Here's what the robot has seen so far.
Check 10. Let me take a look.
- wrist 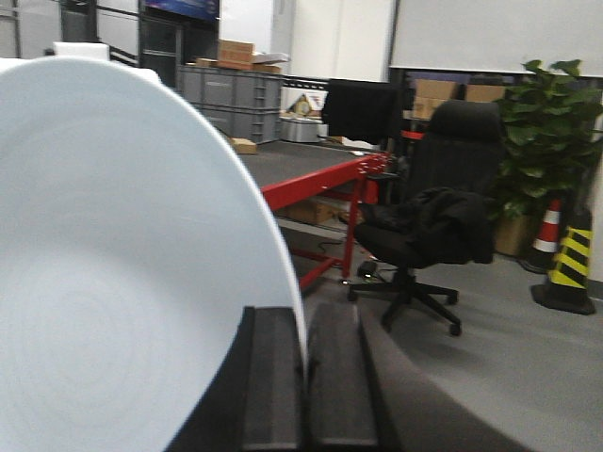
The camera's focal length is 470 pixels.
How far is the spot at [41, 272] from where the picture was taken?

around 0.165 metres

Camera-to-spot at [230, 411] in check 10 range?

around 0.076 metres

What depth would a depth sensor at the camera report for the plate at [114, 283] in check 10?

around 0.159 metres

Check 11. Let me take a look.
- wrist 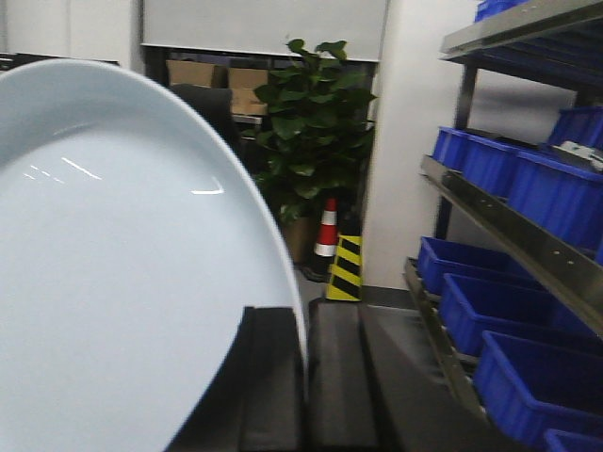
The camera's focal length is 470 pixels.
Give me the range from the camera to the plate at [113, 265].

around 0.175 metres

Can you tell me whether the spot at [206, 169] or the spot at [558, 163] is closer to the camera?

the spot at [206, 169]

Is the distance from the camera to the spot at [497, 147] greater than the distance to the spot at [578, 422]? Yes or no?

yes

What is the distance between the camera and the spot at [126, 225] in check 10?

around 0.156 metres

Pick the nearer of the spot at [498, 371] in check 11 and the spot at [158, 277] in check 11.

the spot at [158, 277] in check 11

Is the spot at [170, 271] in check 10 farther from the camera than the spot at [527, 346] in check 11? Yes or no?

no

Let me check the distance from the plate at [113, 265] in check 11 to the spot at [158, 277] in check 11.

around 0.020 metres

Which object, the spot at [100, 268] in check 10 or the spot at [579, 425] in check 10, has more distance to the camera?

the spot at [579, 425] in check 10

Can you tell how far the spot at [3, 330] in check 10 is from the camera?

around 0.188 metres

